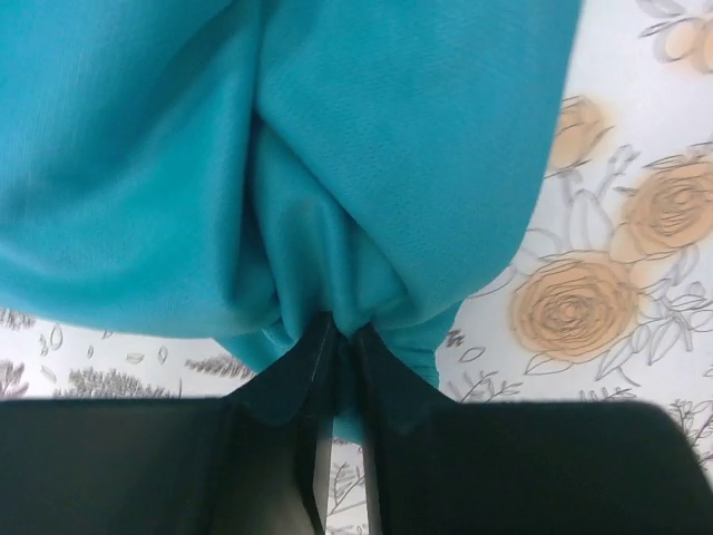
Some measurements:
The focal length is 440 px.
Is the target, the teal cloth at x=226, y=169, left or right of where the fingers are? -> Looks like left.
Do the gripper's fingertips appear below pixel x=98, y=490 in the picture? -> No.
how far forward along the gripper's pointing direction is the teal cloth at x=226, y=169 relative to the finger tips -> That'd be 0.01 meters.
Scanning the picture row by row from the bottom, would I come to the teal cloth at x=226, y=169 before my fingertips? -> No.
